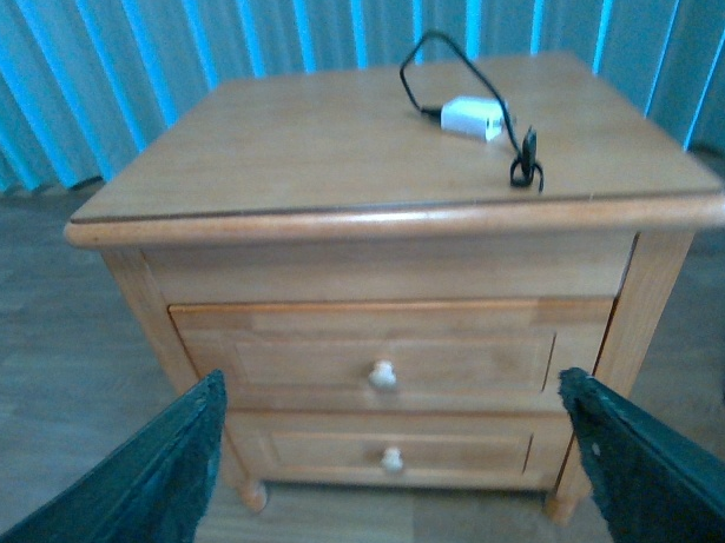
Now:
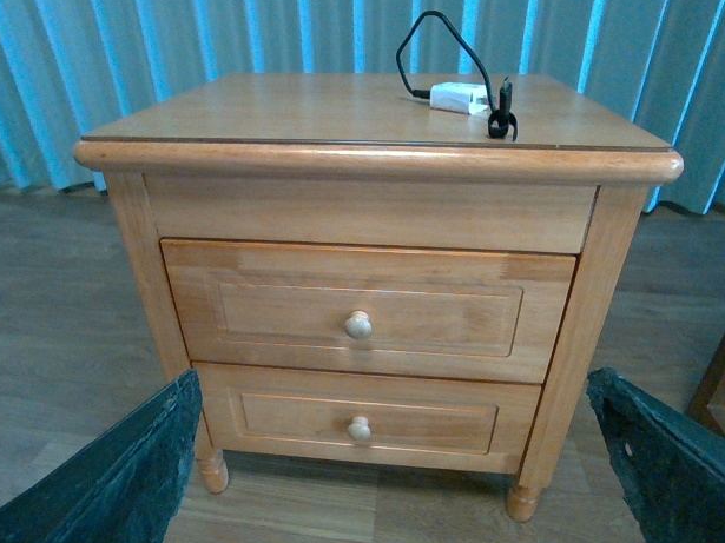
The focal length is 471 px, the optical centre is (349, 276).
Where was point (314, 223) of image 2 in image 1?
[326, 284]
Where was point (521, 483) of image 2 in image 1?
[559, 495]
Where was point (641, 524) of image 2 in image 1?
on the gripper
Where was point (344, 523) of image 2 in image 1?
[384, 537]
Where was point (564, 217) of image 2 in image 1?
[599, 263]
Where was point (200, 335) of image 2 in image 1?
hidden
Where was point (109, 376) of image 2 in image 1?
[140, 393]
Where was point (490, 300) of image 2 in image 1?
[521, 344]
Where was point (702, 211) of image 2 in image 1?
out of view
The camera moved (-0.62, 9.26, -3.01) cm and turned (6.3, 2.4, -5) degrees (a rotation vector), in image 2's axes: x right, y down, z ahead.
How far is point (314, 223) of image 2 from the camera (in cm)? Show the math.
Match in image 1: (326, 284)
Lens distortion: small
Corrected for the turn = (326, 284) rotated by (-6.3, -2.4, 5) degrees = (303, 333)
Shift in y = 333 − 223 = 110 px
Pixels from centre = 333 − 276 = 57 px
Depth = (focal length × move down − pixels from centre × move ahead) / shift = (471 × 9.26 − 57 × (-3.01)) / 110 = (4361.46 − (-171.57)) / 110 = 4533.03 / 110 = 41.2 cm
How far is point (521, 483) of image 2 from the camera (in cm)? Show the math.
Match in image 1: (559, 495)
Lens distortion: small
Corrected for the turn = (559, 495) rotated by (-6.3, -2.4, 5) degrees = (525, 575)
Shift in y = 575 − 483 = 92 px
Pixels from centre = 575 − 276 = 299 px
Depth = (focal length × move down − pixels from centre × move ahead) / shift = (471 × 9.26 − 299 × (-3.01)) / 92 = (4361.46 − (-899.99)) / 92 = 5261.45 / 92 = 57.2 cm
